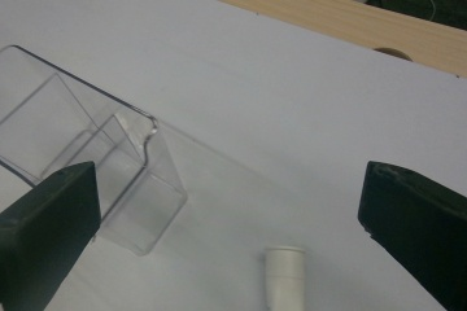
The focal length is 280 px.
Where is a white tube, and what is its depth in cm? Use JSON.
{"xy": [286, 275], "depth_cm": 18.7}
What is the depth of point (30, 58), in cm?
33.3
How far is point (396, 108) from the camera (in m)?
0.25
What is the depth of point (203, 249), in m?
0.21
